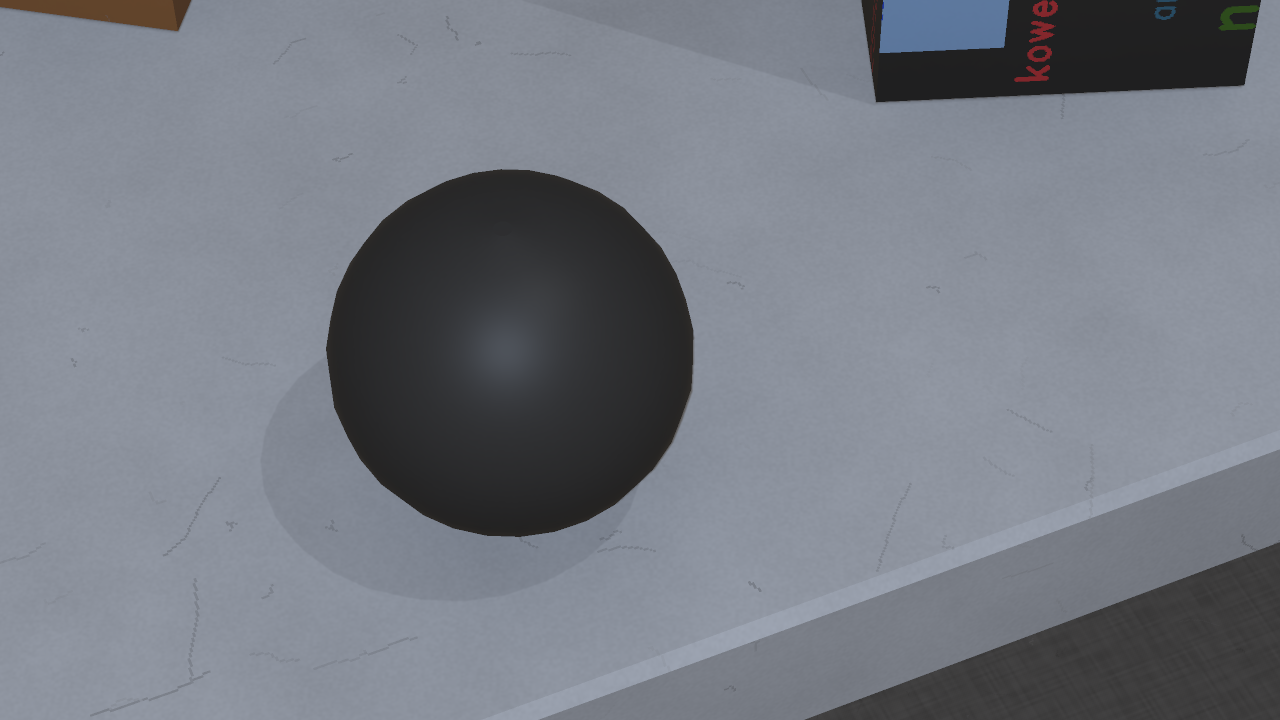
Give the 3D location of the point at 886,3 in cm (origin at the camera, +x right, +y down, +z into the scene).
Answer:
(4.0, -5.7, 49.5)

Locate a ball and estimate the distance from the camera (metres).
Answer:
(510, 353), 0.418 metres

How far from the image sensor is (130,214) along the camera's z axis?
0.499 meters

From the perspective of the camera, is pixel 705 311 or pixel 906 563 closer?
pixel 906 563

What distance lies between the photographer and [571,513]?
0.435 meters

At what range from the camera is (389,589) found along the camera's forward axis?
0.450m

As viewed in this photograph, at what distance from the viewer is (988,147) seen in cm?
50.7

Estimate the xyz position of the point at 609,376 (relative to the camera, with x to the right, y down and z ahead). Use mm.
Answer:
(-4, 2, 422)

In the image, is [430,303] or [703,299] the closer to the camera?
[430,303]

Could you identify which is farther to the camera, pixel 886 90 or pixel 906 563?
pixel 886 90

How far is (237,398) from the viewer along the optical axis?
1.555ft

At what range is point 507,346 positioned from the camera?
1.371ft

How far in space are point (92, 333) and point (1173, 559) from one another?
17.3cm

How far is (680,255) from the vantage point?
492mm

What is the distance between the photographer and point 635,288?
0.427 meters

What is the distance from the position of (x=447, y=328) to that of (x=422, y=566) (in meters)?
0.049

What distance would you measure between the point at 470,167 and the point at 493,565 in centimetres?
8.1

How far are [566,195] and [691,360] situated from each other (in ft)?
0.098
